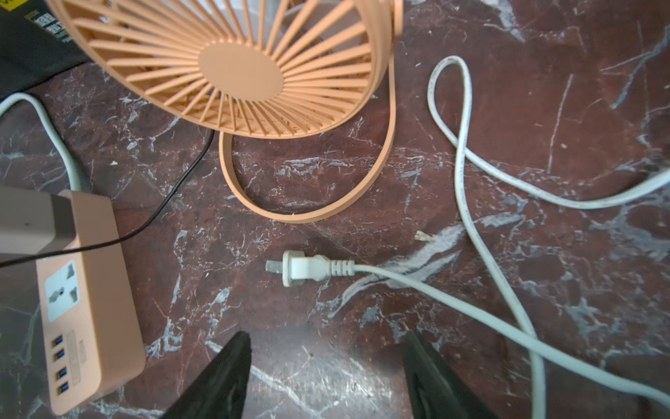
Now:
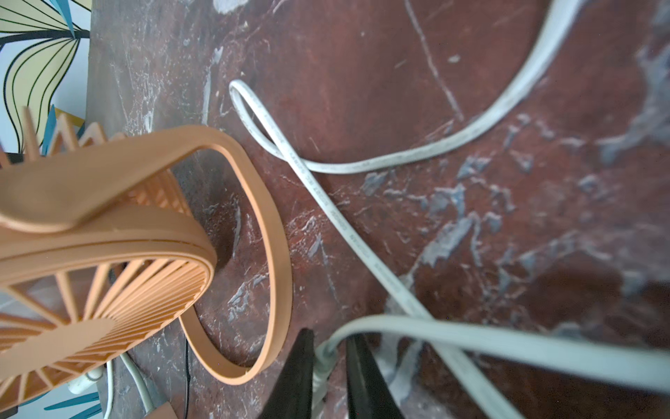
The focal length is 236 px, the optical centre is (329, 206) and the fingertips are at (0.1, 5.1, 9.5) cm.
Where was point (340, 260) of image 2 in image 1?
[425, 192]
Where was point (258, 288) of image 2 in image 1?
[332, 169]
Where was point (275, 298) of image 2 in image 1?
[365, 184]
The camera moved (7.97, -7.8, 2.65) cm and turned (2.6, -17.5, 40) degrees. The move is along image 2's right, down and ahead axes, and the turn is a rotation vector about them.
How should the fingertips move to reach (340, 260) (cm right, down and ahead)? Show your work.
In image 1: (425, 192)
Lens distortion: small
Without the rotation = (425, 192) rotated by (-2.6, 17.5, -40) degrees = (480, 105)
Parallax in y = 105 - 260 = -155 px
Pixels from centre = 105 - 206 = -101 px
Depth = (focal length * move down - pixels from centre * move ahead) / parallax = (236 * (-7.8) - (-101) * 2.65) / (-155) = (-1840.8 - (-267.65)) / (-155) = -1573.15 / (-155) = 10.1 cm
Right of the camera = (x - centre x) * depth / focal length = (340 - 329) * 10.1 / 236 = 0.5 cm
Down from the camera = (y - centre y) * depth / focal length = (260 - 206) * 10.1 / 236 = 2.3 cm
From the fingertips = (right, down, depth) - fingertips = (0.5, 2.3, 10.1) - (0.1, 5.1, 9.5) = (0.4, -2.8, 0.6) cm
Would closing now pinch that exact spot? no
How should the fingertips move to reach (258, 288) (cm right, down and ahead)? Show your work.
In image 1: (332, 169)
Lens distortion: small
Without the rotation = (332, 169) rotated by (-2.6, 17.5, -40) degrees = (378, 160)
Parallax in y = 160 - 288 = -128 px
Pixels from centre = 160 - 206 = -46 px
Depth = (focal length * move down - pixels from centre * move ahead) / parallax = (236 * (-7.8) - (-46) * 2.65) / (-128) = (-1840.8 - (-121.9)) / (-128) = -1718.9 / (-128) = 13.4 cm
Right of the camera: about -4.0 cm
Down from the camera: about 4.4 cm
From the fingertips = (right, down, depth) - fingertips = (-4.0, 4.4, 13.4) - (0.1, 5.1, 9.5) = (-4.1, -0.7, 3.9) cm
Would closing now pinch that exact spot? no
